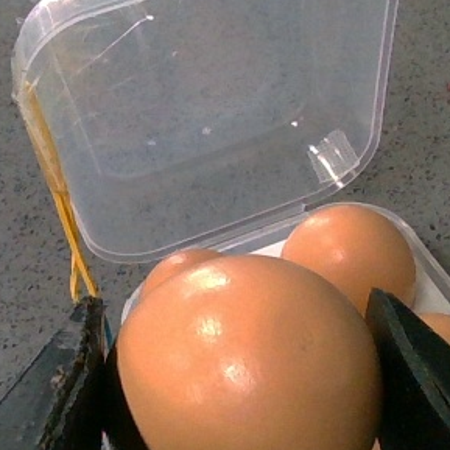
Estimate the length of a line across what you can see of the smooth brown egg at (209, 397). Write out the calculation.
Real span ≈ 3.7 cm
Edges: (109, 397), (380, 397)
Span in the image = 380 - 109 = 271 px
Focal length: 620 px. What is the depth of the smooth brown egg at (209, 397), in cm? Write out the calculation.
Depth = focal length · real span / span in the image = 620 · 3.7 / 271 = 8.5 cm
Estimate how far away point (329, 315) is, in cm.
8.7
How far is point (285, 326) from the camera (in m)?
0.083
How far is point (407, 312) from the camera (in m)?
0.091
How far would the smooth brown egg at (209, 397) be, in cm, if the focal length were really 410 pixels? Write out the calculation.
Depth = focal length · real span / span in the image = 410 · 3.7 / 271 = 5.6 cm
